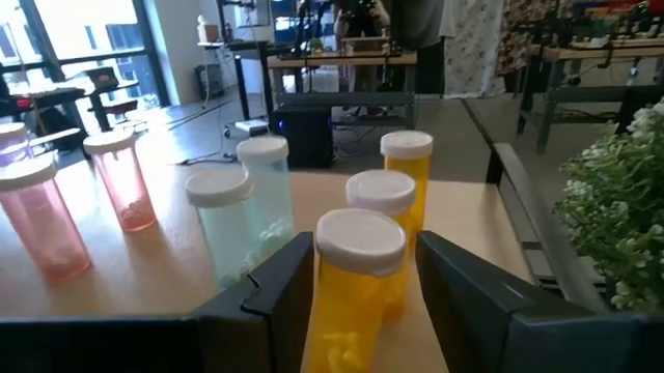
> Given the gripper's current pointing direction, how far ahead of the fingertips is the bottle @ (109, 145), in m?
Approximately 0.098 m
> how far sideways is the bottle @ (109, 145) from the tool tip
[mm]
146 mm to the left
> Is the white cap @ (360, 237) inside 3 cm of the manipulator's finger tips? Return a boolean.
True
